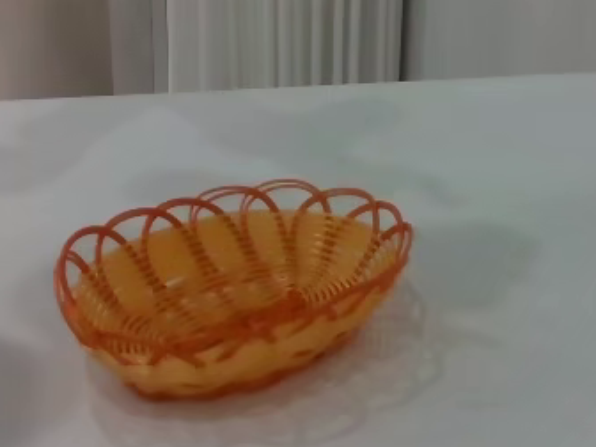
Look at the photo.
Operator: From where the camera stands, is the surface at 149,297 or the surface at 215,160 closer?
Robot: surface at 149,297
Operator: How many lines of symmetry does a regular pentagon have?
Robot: A regular pentagon has five lines of symmetry.
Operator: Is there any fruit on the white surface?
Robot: No, there is no fruit on the white surface.
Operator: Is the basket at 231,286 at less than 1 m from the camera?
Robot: yes
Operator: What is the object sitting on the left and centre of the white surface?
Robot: An orange woven basket
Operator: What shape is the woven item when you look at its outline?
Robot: It is oval, with a scalloped rim made of loops.
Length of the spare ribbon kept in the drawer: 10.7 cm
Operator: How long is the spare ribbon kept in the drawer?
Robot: The spare ribbon is 10.7 cm long.
